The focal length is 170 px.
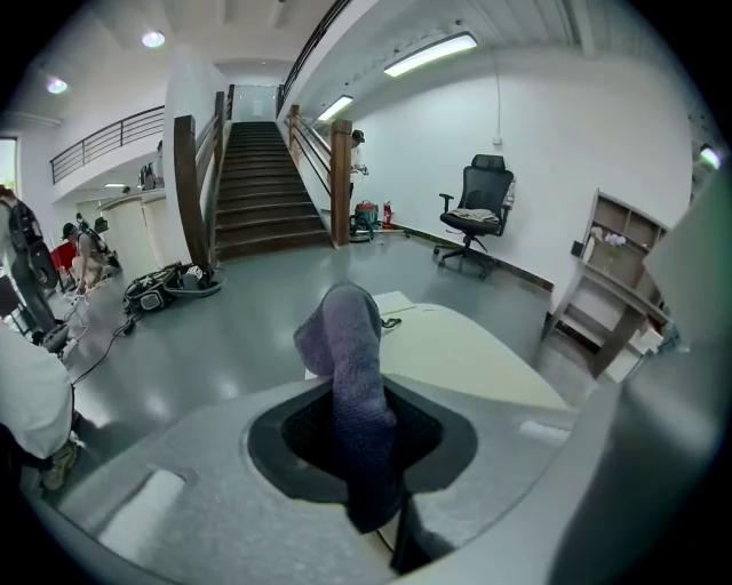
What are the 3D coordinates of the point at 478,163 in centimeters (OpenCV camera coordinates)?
(117.5, -129.7, 135.1)

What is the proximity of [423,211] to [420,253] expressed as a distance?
0.877 m

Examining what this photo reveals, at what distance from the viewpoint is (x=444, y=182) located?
6.031 ft

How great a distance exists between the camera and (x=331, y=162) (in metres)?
1.475

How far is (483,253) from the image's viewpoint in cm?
170.5

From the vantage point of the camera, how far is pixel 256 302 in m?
0.864

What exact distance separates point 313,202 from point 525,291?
246.9 centimetres

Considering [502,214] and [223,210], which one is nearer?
[502,214]

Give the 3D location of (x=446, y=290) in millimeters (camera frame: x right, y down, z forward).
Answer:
(551, 7, 1091)

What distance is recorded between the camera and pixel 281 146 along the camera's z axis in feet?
8.549

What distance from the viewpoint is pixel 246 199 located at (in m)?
1.708

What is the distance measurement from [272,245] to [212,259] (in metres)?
0.584

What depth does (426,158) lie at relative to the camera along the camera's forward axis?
191.3 cm

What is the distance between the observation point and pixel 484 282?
4.036 ft

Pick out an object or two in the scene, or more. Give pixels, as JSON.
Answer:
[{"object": "cloth", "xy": [350, 366]}, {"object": "bin lid", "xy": [459, 355]}, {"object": "wooden shelf", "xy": [610, 280]}]

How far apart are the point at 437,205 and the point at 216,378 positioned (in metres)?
2.579

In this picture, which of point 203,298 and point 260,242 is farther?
point 260,242

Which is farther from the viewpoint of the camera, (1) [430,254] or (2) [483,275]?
(1) [430,254]
